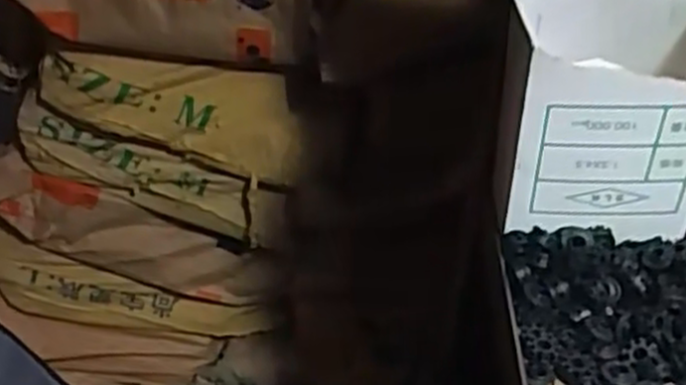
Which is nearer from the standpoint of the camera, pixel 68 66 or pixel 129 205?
pixel 68 66

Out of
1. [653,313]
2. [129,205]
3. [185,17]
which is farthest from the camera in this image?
[129,205]

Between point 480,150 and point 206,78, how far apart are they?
1.211 ft

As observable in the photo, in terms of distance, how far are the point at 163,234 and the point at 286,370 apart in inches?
12.06

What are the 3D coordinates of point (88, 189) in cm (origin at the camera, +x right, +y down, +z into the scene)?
(-38.6, -0.5, 115.2)

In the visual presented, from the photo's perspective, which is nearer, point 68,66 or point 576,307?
point 576,307

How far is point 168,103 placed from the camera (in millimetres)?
1047

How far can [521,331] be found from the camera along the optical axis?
1.566 ft

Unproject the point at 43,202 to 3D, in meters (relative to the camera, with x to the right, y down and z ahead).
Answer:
(-0.466, 0.016, 1.176)

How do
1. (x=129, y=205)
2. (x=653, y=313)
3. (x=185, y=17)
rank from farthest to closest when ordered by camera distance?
(x=129, y=205) → (x=185, y=17) → (x=653, y=313)

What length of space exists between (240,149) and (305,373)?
42.7cm

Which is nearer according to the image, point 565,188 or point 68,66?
point 565,188

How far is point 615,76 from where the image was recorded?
0.462 meters

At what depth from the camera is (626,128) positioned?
1.586ft

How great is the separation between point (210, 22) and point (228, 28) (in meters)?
0.023

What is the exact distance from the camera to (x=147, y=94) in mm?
1029

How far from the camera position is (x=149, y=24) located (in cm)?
92.9

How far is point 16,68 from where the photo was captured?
1.181 metres

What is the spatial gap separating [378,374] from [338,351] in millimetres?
80

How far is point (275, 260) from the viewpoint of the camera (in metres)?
1.201

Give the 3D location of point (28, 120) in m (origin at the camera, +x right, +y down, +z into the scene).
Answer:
(-0.461, -0.106, 1.107)

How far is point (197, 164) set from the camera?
3.631ft

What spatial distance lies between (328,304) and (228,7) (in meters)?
0.516
